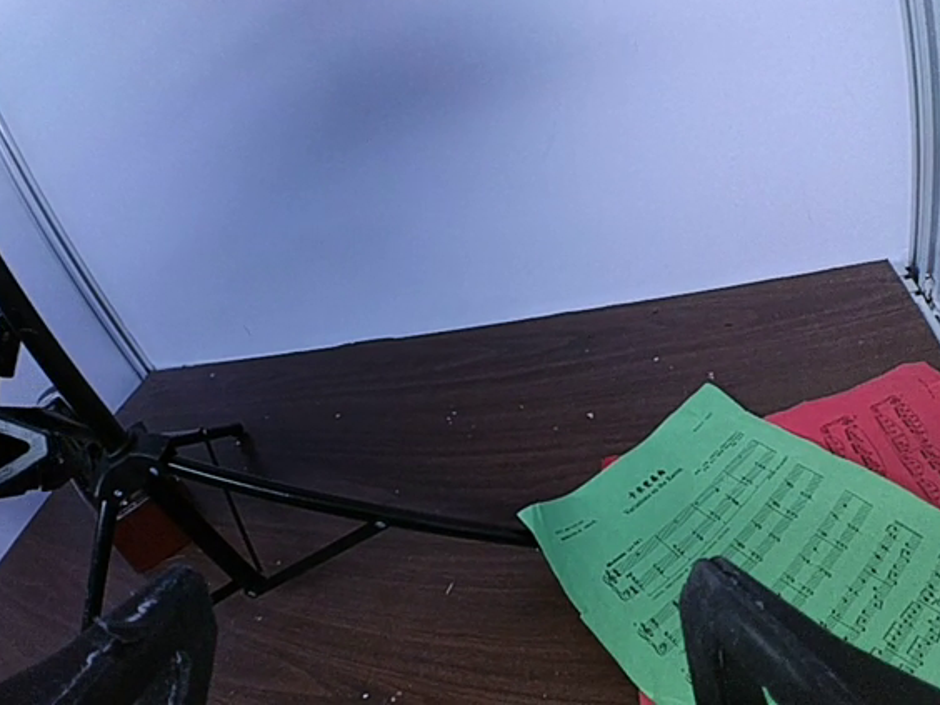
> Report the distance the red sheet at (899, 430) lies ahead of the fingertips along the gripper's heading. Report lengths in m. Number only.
0.188
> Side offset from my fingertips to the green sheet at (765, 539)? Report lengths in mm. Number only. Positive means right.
+209
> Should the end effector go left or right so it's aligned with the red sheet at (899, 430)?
right
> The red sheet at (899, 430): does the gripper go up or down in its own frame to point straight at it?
down
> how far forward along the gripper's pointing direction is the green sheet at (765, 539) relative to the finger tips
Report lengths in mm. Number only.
154
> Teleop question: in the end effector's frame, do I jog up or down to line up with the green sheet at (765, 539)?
down
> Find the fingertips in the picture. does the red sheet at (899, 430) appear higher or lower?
higher
